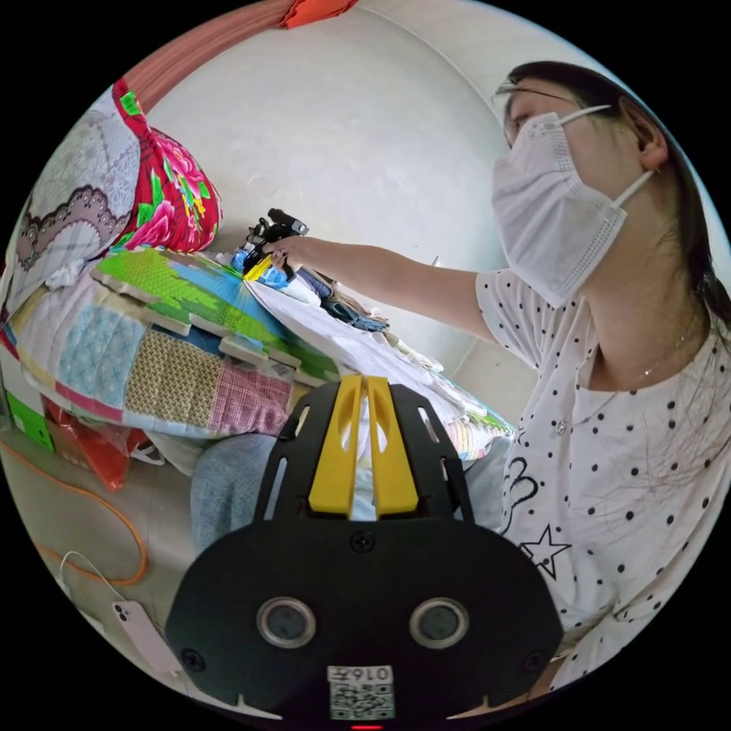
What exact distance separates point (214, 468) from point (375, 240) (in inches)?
57.21

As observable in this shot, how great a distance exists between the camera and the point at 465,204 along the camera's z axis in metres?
1.33

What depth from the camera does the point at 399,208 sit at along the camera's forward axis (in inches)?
46.41

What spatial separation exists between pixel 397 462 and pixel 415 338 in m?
1.84

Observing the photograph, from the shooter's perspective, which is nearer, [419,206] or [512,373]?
[419,206]

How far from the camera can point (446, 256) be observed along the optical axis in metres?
1.55

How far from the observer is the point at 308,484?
6.5 cm

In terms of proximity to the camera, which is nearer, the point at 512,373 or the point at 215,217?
the point at 215,217

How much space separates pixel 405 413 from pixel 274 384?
0.18 meters

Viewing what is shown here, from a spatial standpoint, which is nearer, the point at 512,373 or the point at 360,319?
the point at 360,319

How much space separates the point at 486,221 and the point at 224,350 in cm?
226.1

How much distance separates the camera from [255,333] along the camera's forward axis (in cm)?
24.1

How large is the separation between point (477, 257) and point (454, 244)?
0.36m

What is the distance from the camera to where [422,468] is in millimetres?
71

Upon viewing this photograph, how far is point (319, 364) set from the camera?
0.943 ft

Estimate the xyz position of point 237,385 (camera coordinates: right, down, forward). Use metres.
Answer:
(-0.131, 0.013, 0.192)

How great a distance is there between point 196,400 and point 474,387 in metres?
2.46

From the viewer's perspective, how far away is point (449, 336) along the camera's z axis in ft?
6.79

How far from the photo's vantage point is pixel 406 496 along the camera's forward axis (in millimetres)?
62

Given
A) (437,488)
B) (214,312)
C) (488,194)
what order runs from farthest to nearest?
1. (488,194)
2. (214,312)
3. (437,488)

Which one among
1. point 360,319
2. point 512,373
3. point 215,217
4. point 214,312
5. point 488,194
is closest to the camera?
point 214,312

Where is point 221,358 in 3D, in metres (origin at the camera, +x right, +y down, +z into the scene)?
(-0.150, -0.015, 0.190)

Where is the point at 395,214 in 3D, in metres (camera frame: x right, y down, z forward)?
(0.178, -1.051, 1.193)
